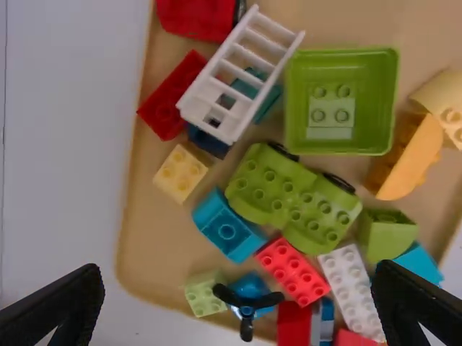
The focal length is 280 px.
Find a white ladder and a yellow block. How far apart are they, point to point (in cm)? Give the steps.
White ladder: at (240, 76), depth ≈ 17.6 cm
Yellow block: at (182, 174), depth ≈ 21.9 cm
Gap in the image plane ≈ 7.5 cm
Depth gap = 21.9 − 17.6 = 4.3 cm
Distance = √(gap in the image plane² + depth gap²) = √(7.5² + 4.3²) = 8.6 cm
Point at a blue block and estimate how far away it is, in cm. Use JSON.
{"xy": [419, 266], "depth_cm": 20.6}
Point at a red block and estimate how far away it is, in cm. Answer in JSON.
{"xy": [167, 97], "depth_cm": 20.9}
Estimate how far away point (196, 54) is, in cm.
19.7
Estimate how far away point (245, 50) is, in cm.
17.8
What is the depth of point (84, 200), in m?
0.27
